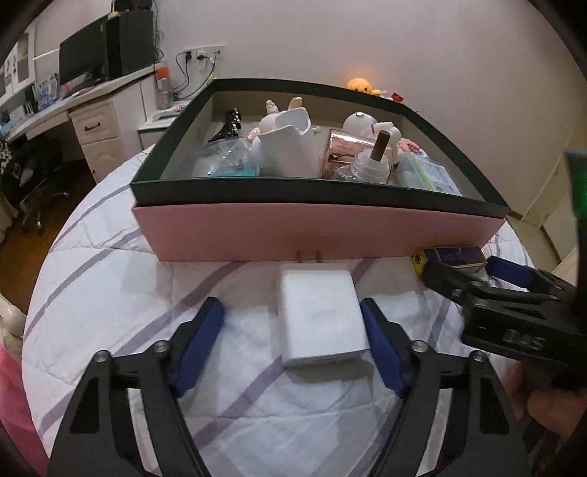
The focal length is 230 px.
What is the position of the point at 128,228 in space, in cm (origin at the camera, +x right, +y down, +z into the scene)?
(-11.7, -1.0, 13.6)

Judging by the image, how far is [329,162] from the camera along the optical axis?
0.158 meters

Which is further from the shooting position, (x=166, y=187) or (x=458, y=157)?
(x=458, y=157)

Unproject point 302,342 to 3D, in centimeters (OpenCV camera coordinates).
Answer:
(0.6, 4.3, 9.0)

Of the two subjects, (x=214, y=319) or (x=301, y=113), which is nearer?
(x=214, y=319)

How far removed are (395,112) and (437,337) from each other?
0.311 m

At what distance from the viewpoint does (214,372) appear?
0.299 feet

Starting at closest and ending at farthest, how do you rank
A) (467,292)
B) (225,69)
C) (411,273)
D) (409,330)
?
1. (467,292)
2. (409,330)
3. (411,273)
4. (225,69)

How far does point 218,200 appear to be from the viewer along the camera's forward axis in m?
0.098

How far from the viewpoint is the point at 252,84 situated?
238 millimetres

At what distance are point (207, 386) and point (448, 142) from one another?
0.311 meters

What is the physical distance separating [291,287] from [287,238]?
28mm

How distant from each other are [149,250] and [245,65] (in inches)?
50.89

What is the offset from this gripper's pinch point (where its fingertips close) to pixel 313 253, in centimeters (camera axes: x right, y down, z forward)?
(1.5, -2.8, 0.5)

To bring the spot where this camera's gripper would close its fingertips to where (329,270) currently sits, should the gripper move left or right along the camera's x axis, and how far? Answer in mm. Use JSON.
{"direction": "right", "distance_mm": 22}

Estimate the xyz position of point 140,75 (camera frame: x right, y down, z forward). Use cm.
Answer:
(-72.7, -81.7, 70.0)

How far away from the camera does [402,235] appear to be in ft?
0.427

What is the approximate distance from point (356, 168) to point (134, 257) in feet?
0.494

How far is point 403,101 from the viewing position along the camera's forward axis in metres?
1.082

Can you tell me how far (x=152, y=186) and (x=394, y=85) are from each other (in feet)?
4.836

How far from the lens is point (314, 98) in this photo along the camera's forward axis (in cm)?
26.0

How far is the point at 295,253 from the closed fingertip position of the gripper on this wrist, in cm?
2.8

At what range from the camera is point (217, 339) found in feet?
0.335

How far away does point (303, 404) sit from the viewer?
0.086 meters

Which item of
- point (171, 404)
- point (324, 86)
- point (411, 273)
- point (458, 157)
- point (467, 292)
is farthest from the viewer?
point (324, 86)

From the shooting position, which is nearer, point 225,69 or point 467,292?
point 467,292

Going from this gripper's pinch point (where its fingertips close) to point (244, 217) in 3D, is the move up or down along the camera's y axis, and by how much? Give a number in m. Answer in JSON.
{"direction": "up", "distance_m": 0.046}
